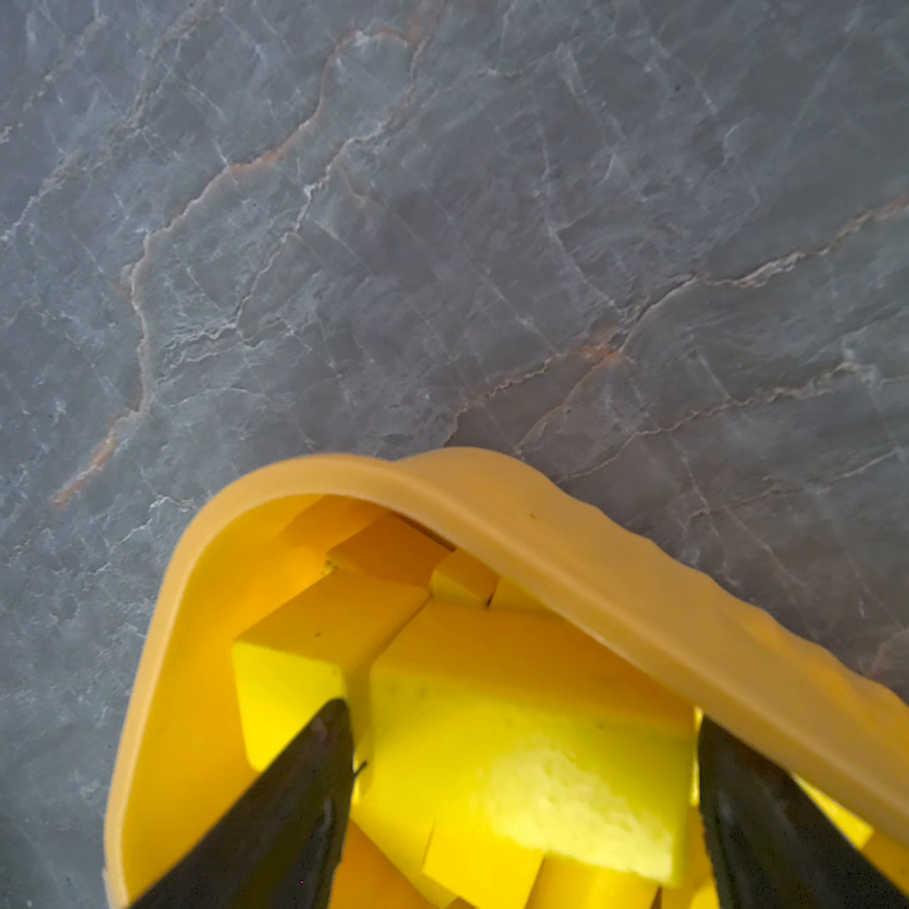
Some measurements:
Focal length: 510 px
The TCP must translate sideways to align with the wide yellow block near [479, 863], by 11 millimetres to the left.
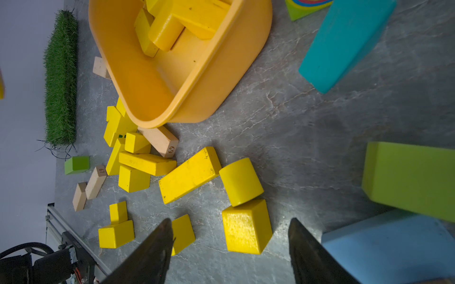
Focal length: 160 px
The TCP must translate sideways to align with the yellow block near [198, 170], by 33 millimetres to the left.
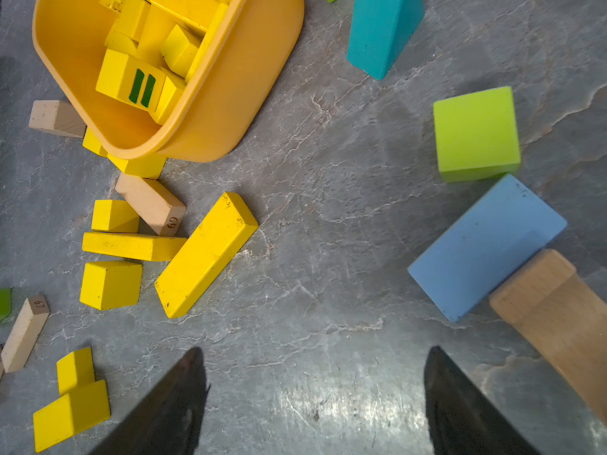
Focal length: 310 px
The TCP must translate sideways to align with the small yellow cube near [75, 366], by 205 millimetres to the left.
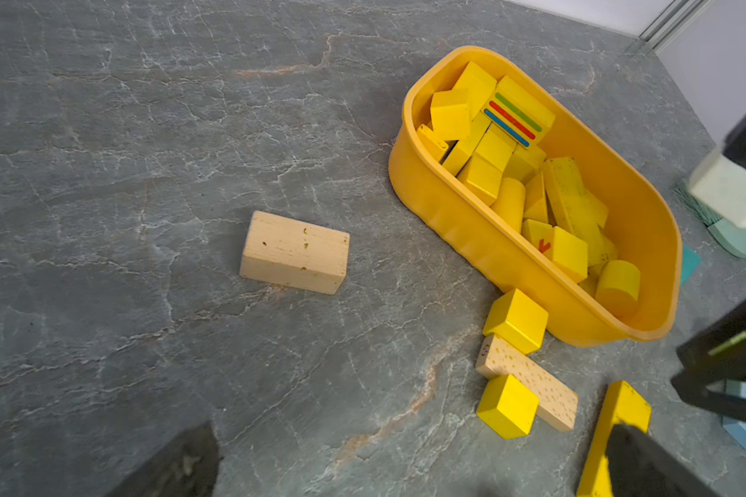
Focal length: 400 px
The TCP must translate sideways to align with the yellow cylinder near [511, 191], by 95 millimetres to the right.
